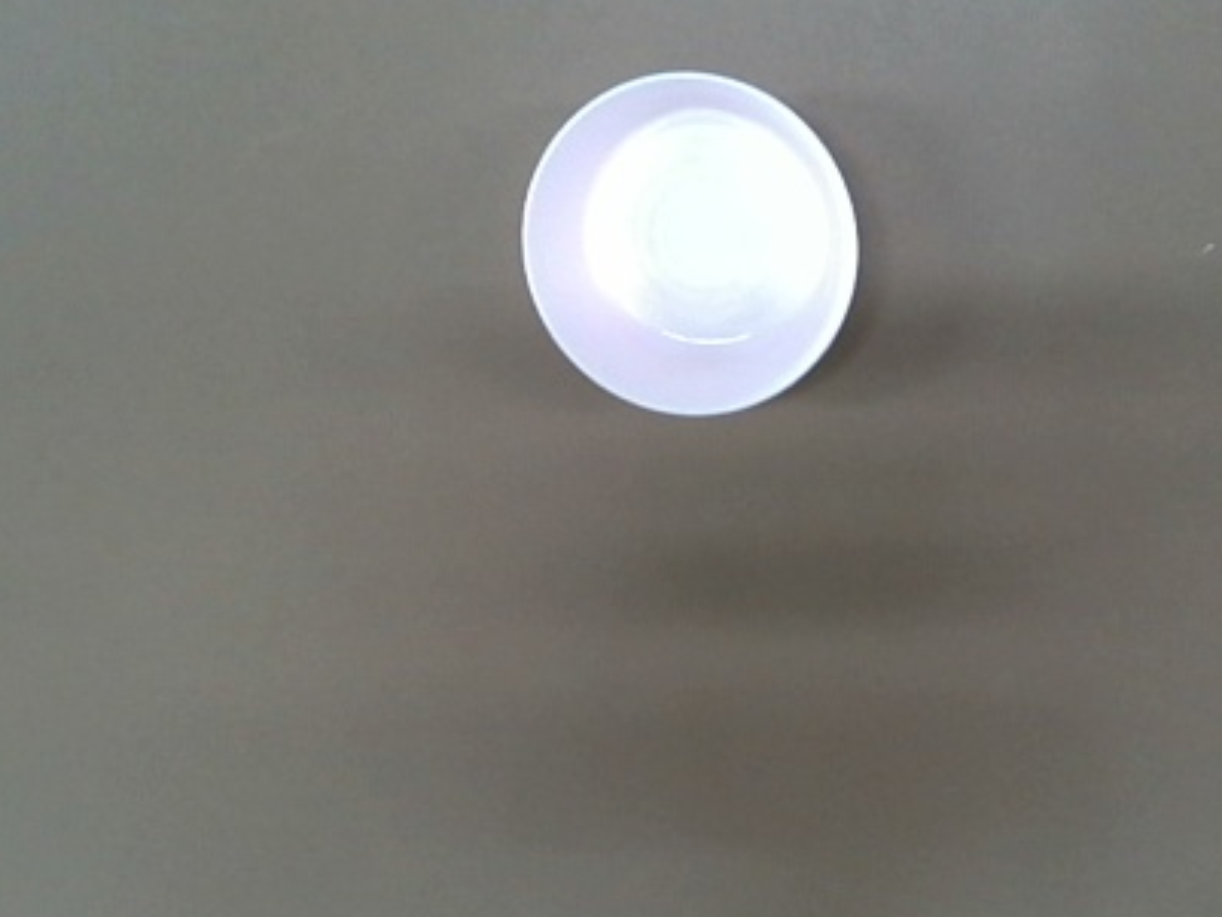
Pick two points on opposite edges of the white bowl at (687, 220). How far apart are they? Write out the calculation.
Actual span ≈ 12.2 cm
Edge pixels: (688, 74), (688, 412)
Span in the image = 412 - 74 = 338 px
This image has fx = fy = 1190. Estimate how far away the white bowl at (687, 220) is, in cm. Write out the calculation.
Distance from the camera = focal length * actual span / span in the image = 1190 * 12.2 / 338 = 43.0 cm
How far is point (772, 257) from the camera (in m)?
0.455
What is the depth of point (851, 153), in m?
0.440
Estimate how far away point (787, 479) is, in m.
0.488
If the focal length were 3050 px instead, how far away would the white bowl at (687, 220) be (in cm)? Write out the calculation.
Distance from the camera = focal length * actual span / span in the image = 3050 * 12.2 / 338 = 110.1 cm
